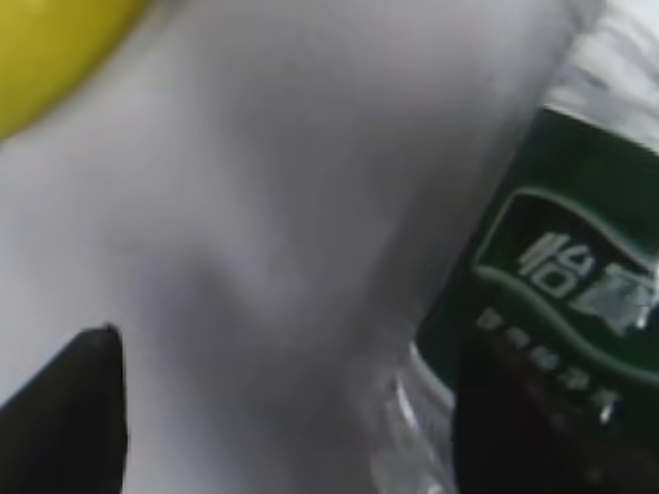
please estimate depth for the point at (608, 5)
Report lengths in centimeters. Round it.
Answer: 16
At what distance from the camera does the point at (126, 17) appear (centimeters)? Round it.
Answer: 15
What's the camera depth reading for the point at (515, 249) (centimeters)? Round it.
Answer: 16
